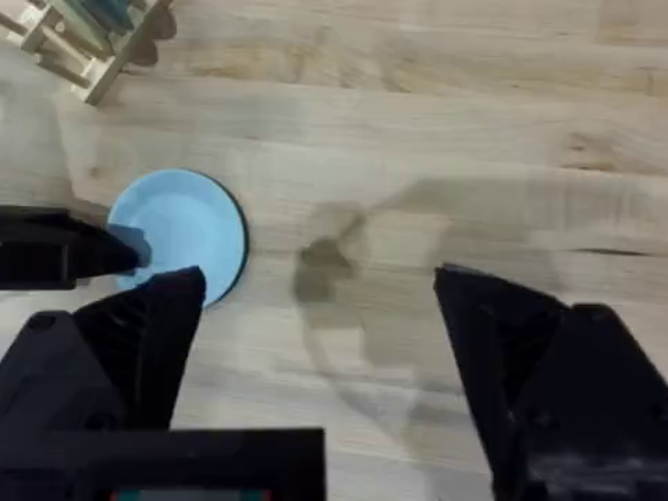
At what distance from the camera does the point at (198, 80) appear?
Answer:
About 15.7 inches.
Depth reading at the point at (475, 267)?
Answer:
About 15.3 inches.
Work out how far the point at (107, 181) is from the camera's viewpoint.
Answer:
About 16.1 inches.
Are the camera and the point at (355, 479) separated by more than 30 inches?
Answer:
No.
